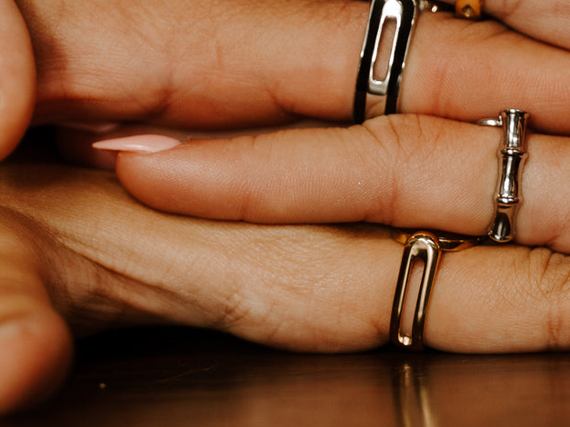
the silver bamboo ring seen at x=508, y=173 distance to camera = 24.6 cm
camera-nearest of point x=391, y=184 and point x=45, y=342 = point x=45, y=342
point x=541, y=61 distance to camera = 26.0 cm
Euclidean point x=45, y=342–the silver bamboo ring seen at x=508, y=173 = 7.2 cm
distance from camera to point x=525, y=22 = 26.3 cm
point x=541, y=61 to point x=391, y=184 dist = 3.1 cm
